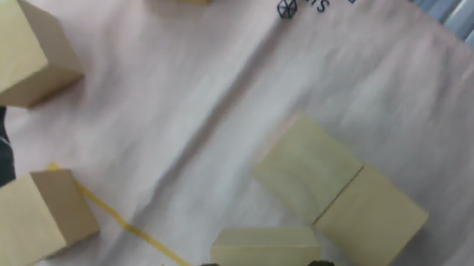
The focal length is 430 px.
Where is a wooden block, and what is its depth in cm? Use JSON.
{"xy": [31, 219], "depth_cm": 31.8}
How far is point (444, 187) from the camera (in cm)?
36.7
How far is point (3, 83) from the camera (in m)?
0.32
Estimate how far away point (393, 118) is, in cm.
36.8
